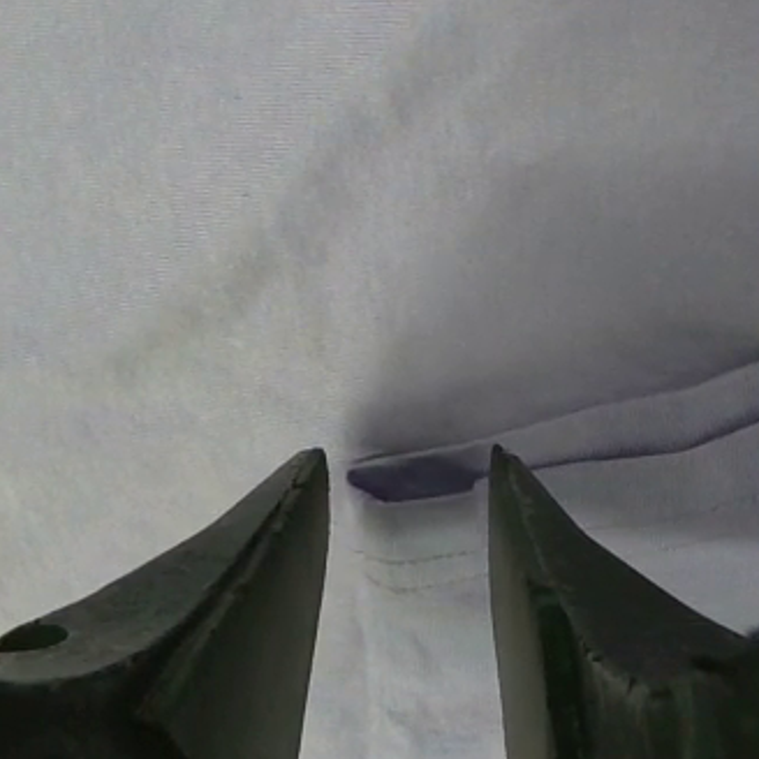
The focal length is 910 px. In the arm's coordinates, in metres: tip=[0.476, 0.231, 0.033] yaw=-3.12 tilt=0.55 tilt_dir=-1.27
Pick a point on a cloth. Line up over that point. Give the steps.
Cloth: at (144, 156)
Where the gripper would land: (421, 437)
Offset right in the image ≈ -0.046 m
Offset up in the image ≈ 0.049 m
Image right, in the arm's axes = (cos(yaw), sin(yaw)) = (cos(-3.12), sin(-3.12)) = (-1.000, -0.022)
Image up, in the arm's axes = (-sin(yaw), cos(yaw)) = (0.022, -1.000)
Move = offset right * image right + offset up * image up = -0.046 * (-1.000, -0.022) + 0.049 * (0.022, -1.000) = (0.047, -0.048) m
New position = tip + move = (0.476, 0.231) + (0.047, -0.048) = (0.523, 0.183) m
Distance to move = sqrt(0.047^2 + (-0.048)^2) = 0.067 m
Already lined up (within 0.02 m)? 0.067 >= 0.02, so no
